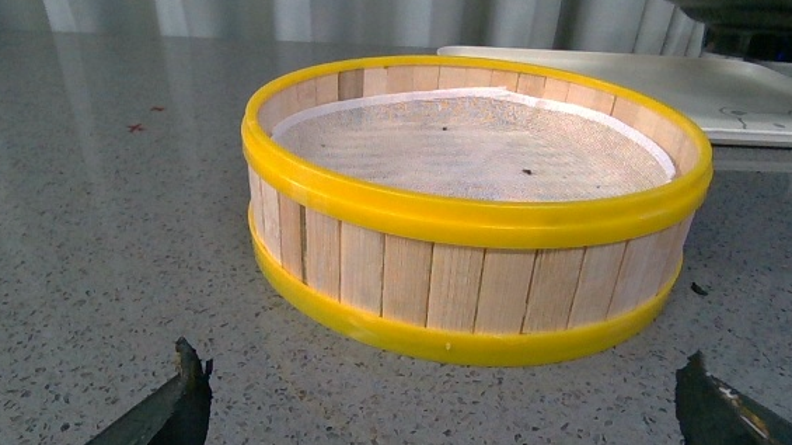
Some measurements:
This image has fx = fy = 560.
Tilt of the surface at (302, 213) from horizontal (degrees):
87
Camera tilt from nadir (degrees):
62
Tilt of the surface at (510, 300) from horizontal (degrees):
90
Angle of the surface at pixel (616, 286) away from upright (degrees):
1
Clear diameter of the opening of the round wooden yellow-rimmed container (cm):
21.6
